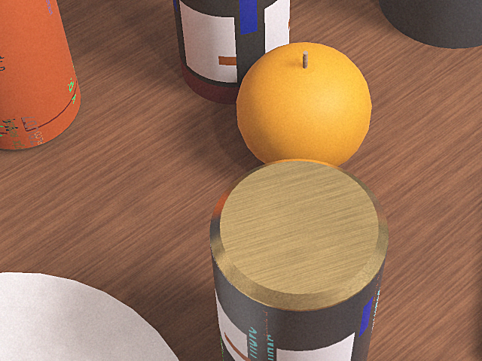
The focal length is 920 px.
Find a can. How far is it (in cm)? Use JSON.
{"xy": [297, 263], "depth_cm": 32.8}
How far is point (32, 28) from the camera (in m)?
0.452
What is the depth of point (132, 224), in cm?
48.5
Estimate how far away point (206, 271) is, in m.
0.467
